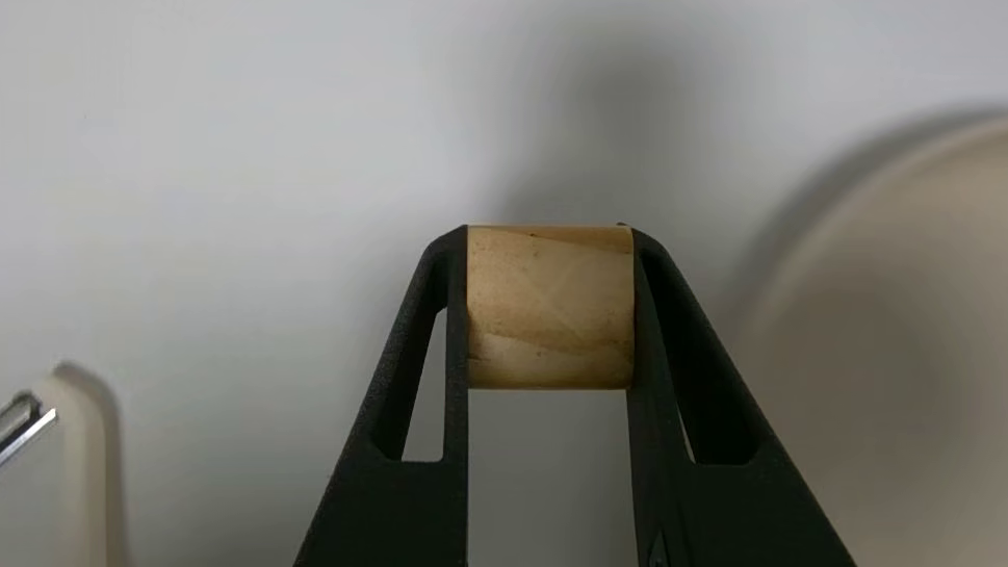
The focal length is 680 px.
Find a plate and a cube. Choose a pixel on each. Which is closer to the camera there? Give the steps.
Plate: at (973, 360), depth ≈ 21.1 cm
Cube: at (549, 306), depth ≈ 11.8 cm
Compare the depths: 11.8 < 21.1
Answer: cube
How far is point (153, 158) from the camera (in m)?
0.19
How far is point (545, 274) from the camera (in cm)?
11.8
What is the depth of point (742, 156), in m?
0.22
